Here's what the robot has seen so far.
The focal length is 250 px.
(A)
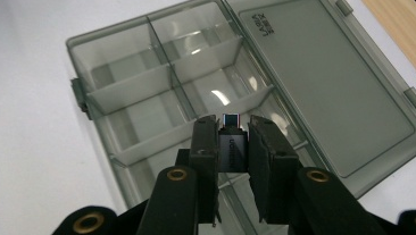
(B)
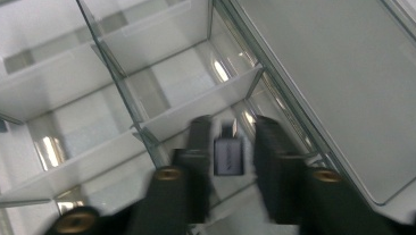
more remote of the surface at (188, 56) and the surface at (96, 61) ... the surface at (188, 56)
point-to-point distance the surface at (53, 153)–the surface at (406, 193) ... 20 centimeters
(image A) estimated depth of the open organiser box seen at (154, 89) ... 21 centimeters
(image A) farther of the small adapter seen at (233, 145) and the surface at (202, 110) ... the surface at (202, 110)
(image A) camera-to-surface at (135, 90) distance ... 19 centimeters
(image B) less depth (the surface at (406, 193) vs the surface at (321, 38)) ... the surface at (406, 193)
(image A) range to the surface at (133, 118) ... 21 centimeters
